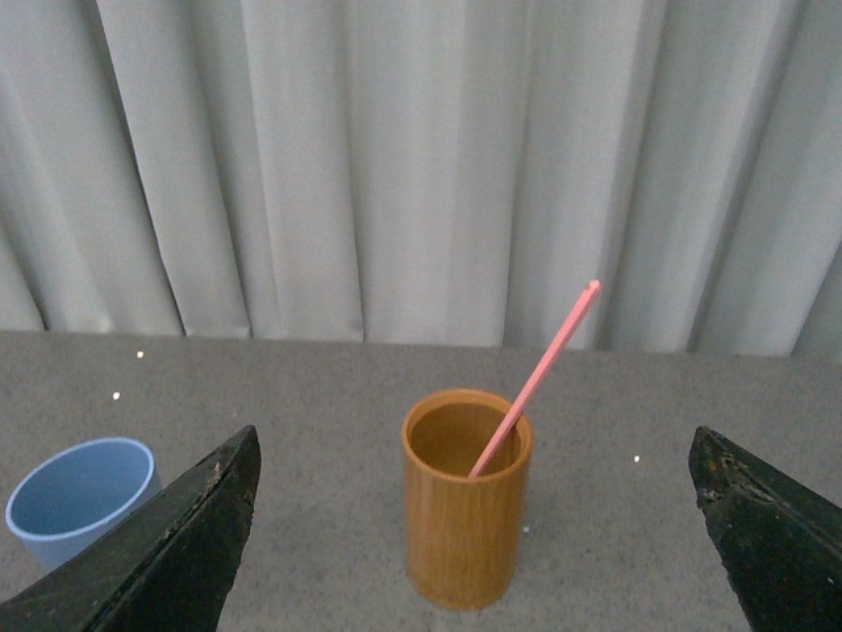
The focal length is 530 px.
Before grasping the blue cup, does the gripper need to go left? Yes.
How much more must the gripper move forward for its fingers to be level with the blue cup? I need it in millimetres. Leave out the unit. 167
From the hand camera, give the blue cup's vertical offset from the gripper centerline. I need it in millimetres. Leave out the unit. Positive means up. -204
